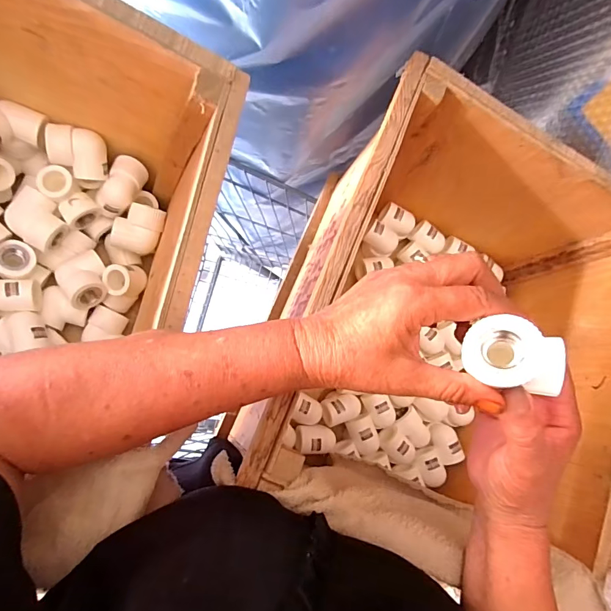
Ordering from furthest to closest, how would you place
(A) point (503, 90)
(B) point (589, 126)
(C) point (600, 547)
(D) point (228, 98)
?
(A) point (503, 90)
(B) point (589, 126)
(C) point (600, 547)
(D) point (228, 98)

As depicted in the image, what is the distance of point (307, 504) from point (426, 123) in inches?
15.53

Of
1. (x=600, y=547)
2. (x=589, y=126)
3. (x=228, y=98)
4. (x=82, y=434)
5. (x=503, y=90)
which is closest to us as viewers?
(x=82, y=434)

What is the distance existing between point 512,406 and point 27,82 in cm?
50.0

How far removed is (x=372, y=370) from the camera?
0.24 metres

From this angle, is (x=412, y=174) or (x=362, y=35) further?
(x=412, y=174)

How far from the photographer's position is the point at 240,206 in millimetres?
705

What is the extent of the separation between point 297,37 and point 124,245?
27.2 centimetres

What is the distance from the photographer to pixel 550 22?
479 millimetres

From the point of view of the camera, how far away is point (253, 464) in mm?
289

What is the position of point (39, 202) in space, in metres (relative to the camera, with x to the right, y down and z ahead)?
(-0.281, -0.107, 0.411)

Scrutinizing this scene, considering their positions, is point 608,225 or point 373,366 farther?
point 608,225

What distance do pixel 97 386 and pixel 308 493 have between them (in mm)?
168

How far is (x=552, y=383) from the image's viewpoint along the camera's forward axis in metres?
0.24

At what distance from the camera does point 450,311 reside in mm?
234

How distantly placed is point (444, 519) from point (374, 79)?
1.448ft

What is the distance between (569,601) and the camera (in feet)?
1.15

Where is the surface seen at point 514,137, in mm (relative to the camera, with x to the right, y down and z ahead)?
(204, -164, 422)

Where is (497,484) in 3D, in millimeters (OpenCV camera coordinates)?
(134, 127, 285)

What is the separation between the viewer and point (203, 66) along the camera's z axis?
325mm

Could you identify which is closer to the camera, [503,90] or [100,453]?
[100,453]

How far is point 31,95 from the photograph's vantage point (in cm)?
39.8

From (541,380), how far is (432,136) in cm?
30.9
